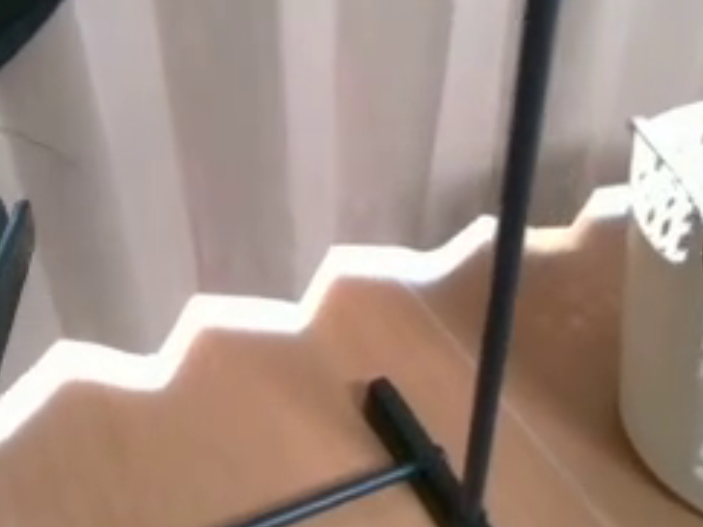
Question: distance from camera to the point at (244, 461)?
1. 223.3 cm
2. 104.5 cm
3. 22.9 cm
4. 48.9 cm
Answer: 2

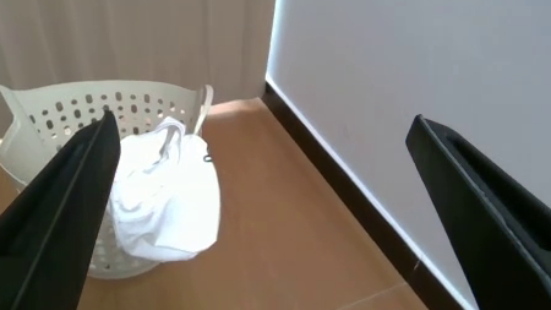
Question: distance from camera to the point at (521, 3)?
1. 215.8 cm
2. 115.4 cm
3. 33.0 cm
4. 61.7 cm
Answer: 4

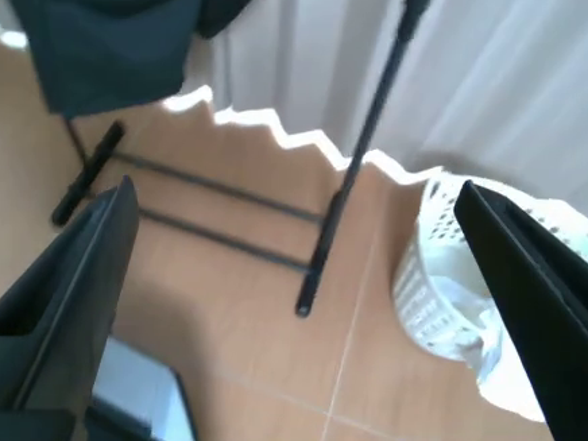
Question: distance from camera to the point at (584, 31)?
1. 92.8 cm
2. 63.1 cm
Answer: 1

